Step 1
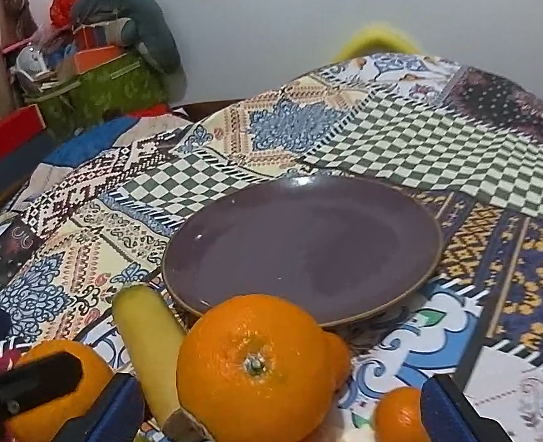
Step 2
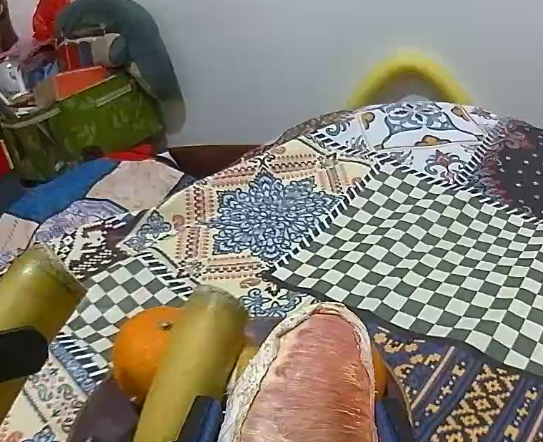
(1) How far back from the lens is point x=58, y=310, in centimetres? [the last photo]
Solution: approx. 16.2 cm
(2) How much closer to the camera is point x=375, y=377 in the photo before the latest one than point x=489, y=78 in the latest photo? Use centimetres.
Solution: 98.1 cm
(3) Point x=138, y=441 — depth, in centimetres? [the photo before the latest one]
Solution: approx. 13.9 cm
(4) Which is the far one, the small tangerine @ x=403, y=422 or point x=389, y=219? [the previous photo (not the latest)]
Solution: point x=389, y=219
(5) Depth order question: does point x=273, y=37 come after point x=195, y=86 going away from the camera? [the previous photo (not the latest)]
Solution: no
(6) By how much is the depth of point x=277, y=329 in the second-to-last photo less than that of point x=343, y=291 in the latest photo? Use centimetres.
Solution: 20.2 cm
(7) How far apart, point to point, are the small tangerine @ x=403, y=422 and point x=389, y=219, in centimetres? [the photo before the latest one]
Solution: approx. 17.5 cm
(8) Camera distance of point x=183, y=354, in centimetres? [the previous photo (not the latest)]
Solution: approx. 13.8 cm
